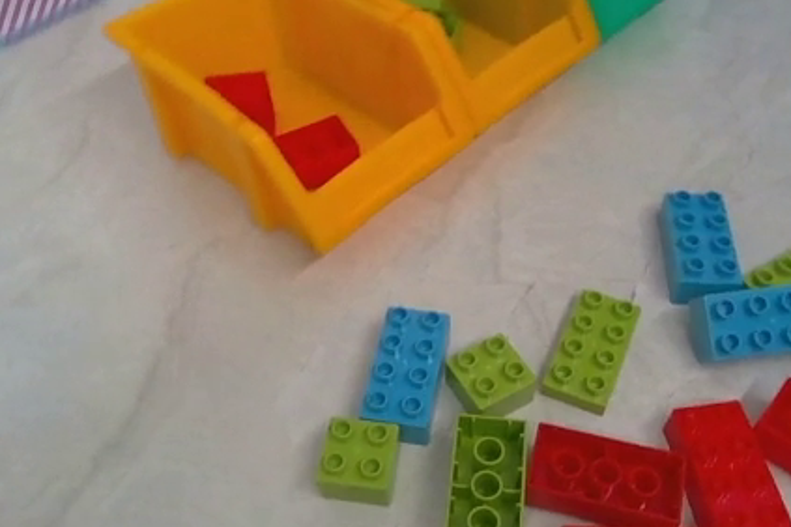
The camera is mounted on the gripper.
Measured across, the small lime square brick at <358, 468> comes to 3.2 centimetres.
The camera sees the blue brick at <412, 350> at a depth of 35.2 centimetres.
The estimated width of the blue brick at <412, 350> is 3.2 centimetres.
